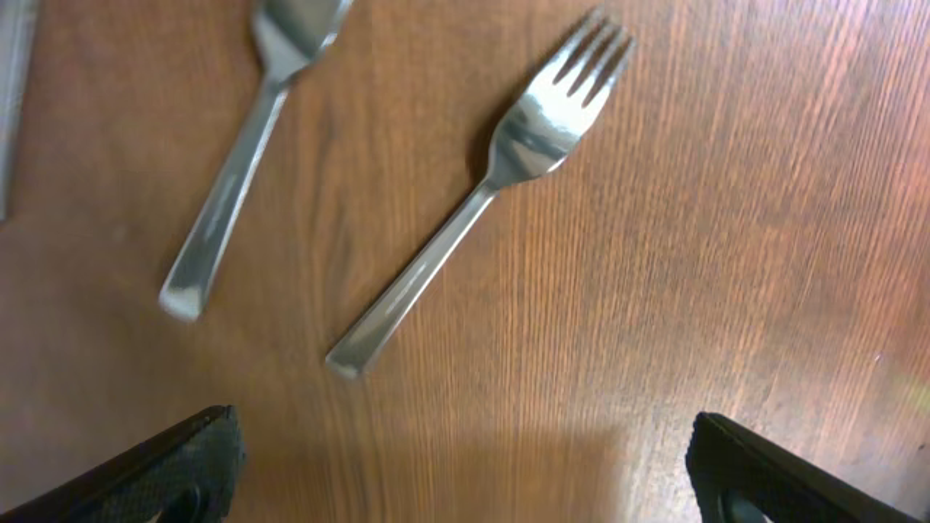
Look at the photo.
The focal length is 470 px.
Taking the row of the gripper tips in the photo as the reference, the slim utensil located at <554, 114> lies above it.
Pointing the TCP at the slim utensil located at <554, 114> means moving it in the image up.
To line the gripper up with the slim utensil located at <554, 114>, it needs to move 3.3 centimetres to the right.
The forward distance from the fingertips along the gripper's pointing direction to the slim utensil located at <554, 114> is 10.2 centimetres.
